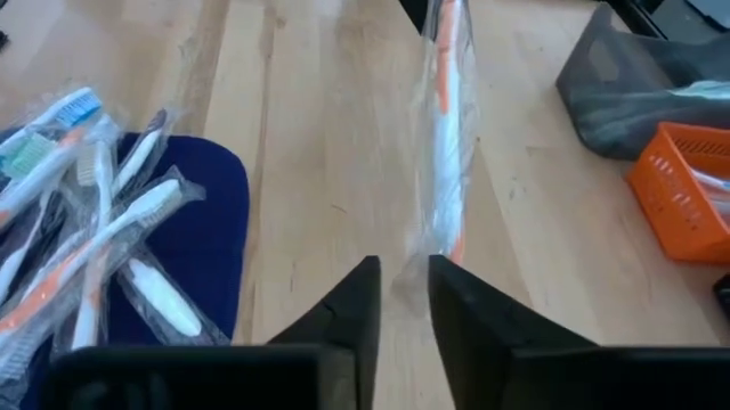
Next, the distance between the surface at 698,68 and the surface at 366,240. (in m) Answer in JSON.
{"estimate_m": 0.440}
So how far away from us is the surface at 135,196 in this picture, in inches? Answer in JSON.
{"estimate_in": 9.1}
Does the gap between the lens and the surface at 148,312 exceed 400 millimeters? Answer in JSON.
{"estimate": false}
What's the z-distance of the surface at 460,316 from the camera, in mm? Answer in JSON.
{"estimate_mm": 78}
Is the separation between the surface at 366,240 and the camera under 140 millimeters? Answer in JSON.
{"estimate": false}
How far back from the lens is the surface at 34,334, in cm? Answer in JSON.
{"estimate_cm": 17.5}
